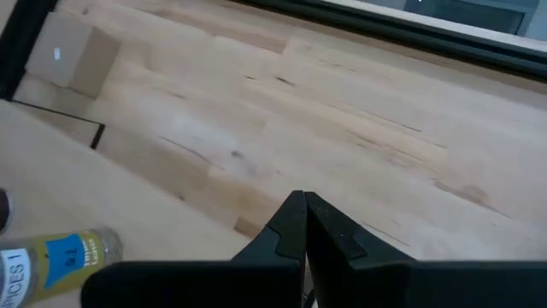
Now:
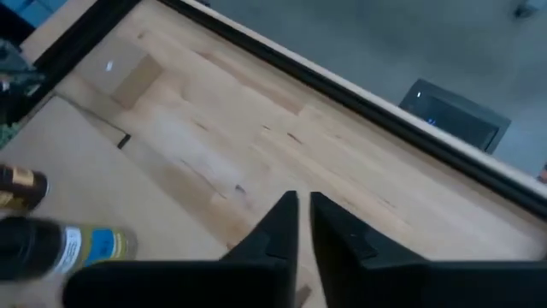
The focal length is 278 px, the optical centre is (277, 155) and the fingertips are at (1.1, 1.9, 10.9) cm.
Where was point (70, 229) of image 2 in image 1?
[8, 252]
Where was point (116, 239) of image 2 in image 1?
[88, 245]
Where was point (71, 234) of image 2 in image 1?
[12, 257]
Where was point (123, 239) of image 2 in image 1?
[99, 243]
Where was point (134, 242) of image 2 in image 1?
[117, 244]
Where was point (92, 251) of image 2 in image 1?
[52, 268]
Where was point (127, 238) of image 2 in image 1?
[106, 241]
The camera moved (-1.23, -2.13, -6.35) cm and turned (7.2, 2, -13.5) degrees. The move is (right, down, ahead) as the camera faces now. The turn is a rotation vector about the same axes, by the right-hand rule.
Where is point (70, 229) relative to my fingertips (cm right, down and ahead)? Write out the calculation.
Same point in image 1: (8, 252)
Lens distortion: small
Corrected for the turn = (8, 252) rotated by (-7.2, -2, 13.5) degrees = (-44, 224)
Disparity in x = -44 - 70 = -114 px
Pixels from centre = -44 - 277 = -321 px
Depth = (focal length * move right - pixels from centre * move ahead) / disparity = (278 * (-1.23) - (-321) * (-6.35)) / (-114) = (-341.94 - 2038.35) / (-114) = -2380.29 / (-114) = 20.9 cm
Right of the camera ≈ -15.8 cm
Down from the camera ≈ 5.7 cm
From the fingertips = (right, down, depth) - fingertips = (-15.8, 5.7, 20.9) - (1.1, 1.9, 10.9) = (-16.9, 3.8, 10.0) cm
Between the fingers? no
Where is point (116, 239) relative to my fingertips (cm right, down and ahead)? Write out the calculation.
Same point in image 1: (88, 245)
Lens distortion: small
Corrected for the turn = (88, 245) rotated by (-7.2, -2, 13.5) degrees = (44, 236)
Disparity in x = 44 - 116 = -72 px
Pixels from centre = 44 - 277 = -233 px
Depth = (focal length * move right - pixels from centre * move ahead) / disparity = (278 * (-1.23) - (-233) * (-6.35)) / (-72) = (-341.94 - 1479.55) / (-72) = -1821.49 / (-72) = 25.3 cm
Right of the camera ≈ -14.9 cm
Down from the camera ≈ 7.7 cm
From the fingertips = (right, down, depth) - fingertips = (-14.9, 7.7, 25.3) - (1.1, 1.9, 10.9) = (-16.0, 5.8, 14.4) cm
Between the fingers? no
